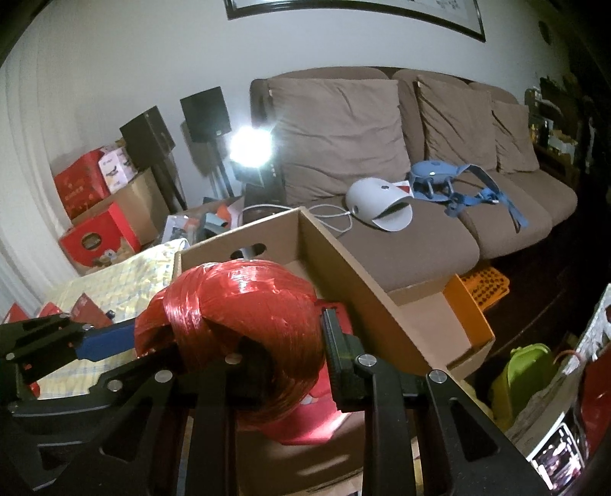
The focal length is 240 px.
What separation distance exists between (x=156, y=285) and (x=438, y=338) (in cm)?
69.0

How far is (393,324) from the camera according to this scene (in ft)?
0.69

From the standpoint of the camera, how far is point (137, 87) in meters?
0.72

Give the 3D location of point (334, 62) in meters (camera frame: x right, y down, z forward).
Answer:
(0.171, -0.930, 0.856)

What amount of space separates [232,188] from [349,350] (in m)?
1.19

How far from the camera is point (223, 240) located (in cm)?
38.4

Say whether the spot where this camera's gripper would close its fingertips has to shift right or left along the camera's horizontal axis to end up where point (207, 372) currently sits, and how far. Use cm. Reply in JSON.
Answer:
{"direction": "left", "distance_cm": 3.3}

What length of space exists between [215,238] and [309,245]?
0.533 ft

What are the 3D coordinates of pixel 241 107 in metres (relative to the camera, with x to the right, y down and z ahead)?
(-0.277, -0.694, 0.946)

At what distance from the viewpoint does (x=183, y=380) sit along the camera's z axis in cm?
6.8

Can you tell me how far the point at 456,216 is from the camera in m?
0.67

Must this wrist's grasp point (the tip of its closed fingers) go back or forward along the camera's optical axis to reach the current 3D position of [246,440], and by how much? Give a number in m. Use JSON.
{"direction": "forward", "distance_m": 0.084}

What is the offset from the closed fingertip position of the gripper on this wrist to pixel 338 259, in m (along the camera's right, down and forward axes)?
(0.050, -0.028, 0.174)

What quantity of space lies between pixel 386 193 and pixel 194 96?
32.36 inches

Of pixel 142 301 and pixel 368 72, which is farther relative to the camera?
pixel 368 72

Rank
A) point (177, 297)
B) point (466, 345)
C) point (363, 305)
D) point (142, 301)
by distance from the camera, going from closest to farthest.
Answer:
point (177, 297)
point (363, 305)
point (142, 301)
point (466, 345)

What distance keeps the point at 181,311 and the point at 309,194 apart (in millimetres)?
775

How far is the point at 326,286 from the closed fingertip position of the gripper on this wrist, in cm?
26.3

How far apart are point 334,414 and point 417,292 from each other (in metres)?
0.49

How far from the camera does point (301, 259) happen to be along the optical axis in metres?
0.46

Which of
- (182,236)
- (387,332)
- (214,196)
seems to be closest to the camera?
(387,332)

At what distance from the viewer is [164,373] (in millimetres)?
65

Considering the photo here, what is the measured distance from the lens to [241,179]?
647 millimetres

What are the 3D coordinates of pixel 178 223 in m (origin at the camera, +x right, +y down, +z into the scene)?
(-0.456, -0.113, 0.803)

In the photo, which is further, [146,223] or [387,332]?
[146,223]

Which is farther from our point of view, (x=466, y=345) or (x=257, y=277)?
(x=466, y=345)

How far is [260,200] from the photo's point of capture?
0.57m
